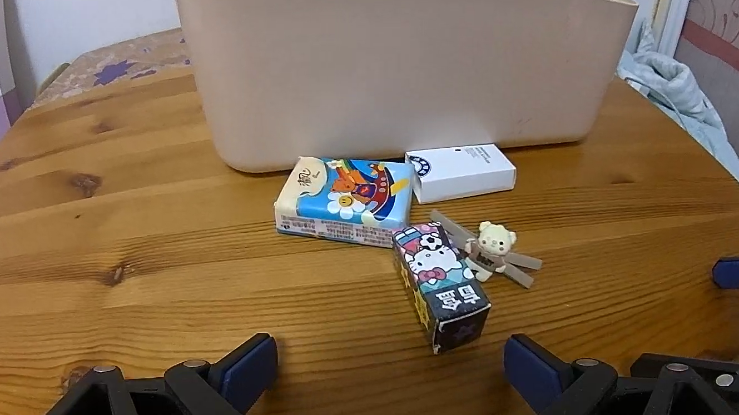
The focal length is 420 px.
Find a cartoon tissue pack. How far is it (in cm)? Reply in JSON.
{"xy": [350, 201], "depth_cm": 19.4}
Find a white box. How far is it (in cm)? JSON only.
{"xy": [446, 173], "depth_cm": 22.6}
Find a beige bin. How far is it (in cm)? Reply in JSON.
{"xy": [375, 50], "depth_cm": 18.6}
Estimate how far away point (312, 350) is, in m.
0.163
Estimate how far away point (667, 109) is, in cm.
52.7
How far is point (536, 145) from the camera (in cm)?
28.2
